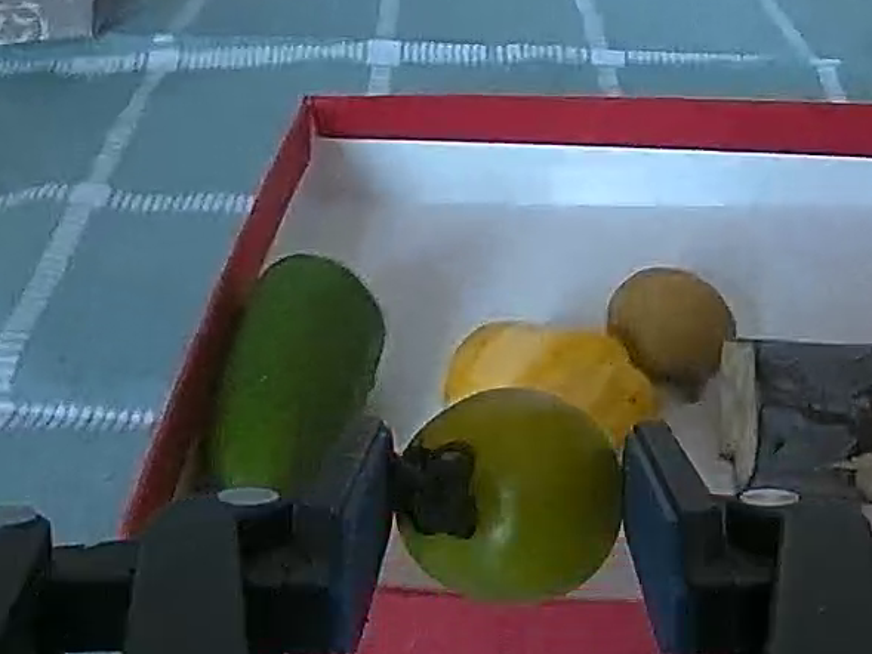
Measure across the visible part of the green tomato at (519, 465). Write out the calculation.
Real span ≈ 2.9 cm
Endpoints: (496, 601), (532, 389)
Span in the image = √((532 - 496)² + (601 - 389)²) = 215 px
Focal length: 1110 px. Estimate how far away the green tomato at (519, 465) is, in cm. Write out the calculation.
Depth = focal length · real span / span in the image = 1110 · 2.9 / 215 = 15.0 cm
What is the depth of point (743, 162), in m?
0.338
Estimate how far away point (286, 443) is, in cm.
21.2
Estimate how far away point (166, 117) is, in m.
0.391
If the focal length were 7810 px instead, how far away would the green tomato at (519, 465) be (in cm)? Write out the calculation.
Depth = focal length · real span / span in the image = 7810 · 2.9 / 215 = 105.3 cm
